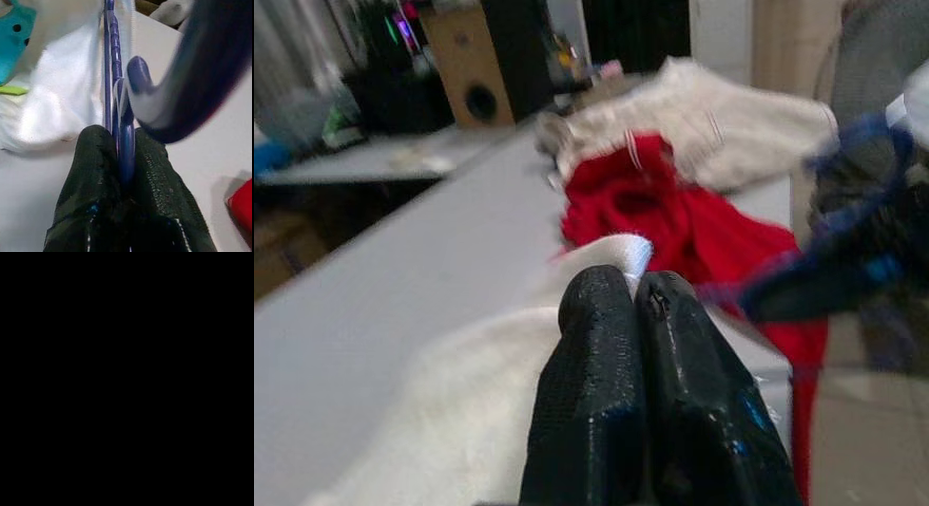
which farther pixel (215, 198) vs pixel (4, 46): Pixel (215, 198).
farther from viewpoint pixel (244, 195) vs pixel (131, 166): Pixel (244, 195).
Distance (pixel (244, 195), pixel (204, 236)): 26 cm.
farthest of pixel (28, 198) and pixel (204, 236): Pixel (28, 198).
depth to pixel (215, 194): 30 cm.
